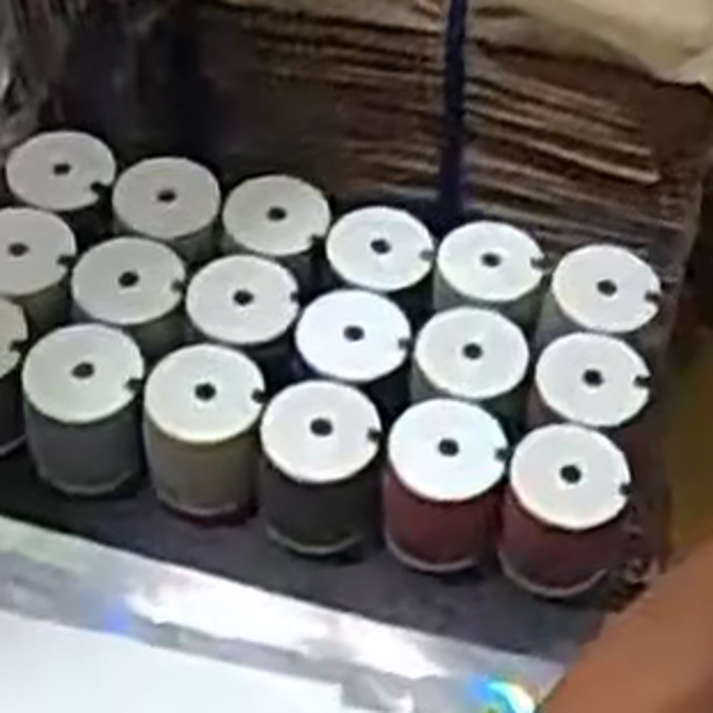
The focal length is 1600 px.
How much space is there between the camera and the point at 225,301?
79.9 cm

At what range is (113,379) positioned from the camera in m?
0.773

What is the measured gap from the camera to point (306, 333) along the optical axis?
79.0 centimetres

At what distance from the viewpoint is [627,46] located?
3.358ft

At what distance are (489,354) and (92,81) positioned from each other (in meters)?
0.378

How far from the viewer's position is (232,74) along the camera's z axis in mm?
1086

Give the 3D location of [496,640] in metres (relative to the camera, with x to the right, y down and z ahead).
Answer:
(0.066, 0.132, 0.764)

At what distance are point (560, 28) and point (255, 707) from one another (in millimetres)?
500

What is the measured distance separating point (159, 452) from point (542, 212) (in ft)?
1.563

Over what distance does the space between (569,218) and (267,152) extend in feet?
0.731

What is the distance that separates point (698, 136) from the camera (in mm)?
1060

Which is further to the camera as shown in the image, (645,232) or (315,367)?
(645,232)

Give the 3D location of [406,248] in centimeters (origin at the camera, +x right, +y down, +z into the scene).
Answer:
(2.6, -5.6, 82.6)

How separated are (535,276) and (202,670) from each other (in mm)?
250

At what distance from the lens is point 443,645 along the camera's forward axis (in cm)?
75.9

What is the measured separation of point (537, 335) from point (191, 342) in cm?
17.0

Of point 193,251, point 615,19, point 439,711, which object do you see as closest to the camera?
point 439,711

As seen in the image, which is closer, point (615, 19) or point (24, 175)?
point (24, 175)

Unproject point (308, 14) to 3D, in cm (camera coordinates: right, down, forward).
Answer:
(-3.3, -22.8, 105.7)

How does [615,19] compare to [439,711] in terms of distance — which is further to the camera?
[615,19]

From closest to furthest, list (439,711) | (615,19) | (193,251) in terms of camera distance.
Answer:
(439,711)
(193,251)
(615,19)

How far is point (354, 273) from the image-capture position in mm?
818

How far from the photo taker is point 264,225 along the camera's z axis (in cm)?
83.4
